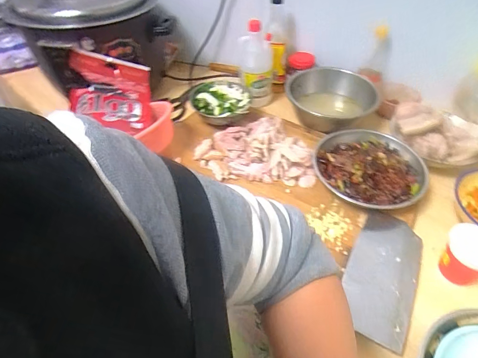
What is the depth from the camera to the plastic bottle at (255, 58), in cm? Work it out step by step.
Opposite edges: (254, 18), (257, 107)
True size parallel to the image plane: about 23.5 cm
Size in pixels = sqrt((257 - 254)^2 + (107 - 18)^2) = 89 px
Focal length: about 320 px
Depth = focal length * true size / size in pixels = 320 * 23.5 / 89 = 84.5 cm
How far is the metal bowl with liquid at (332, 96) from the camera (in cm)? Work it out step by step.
Opposite edges: (288, 99), (379, 99)
True size parallel to the image plane: about 23.8 cm
Size in pixels = 379 - 288 = 91 px
Depth = focal length * true size / size in pixels = 320 * 23.8 / 91 = 83.7 cm
